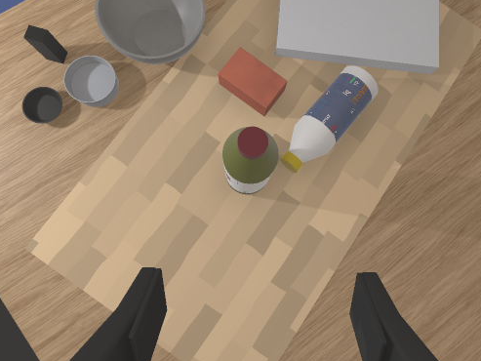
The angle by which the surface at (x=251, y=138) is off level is 0°.
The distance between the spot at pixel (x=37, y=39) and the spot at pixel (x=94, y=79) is 79 millimetres.
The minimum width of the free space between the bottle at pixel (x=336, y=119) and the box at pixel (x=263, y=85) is 45 millimetres.
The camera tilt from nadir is 9°.
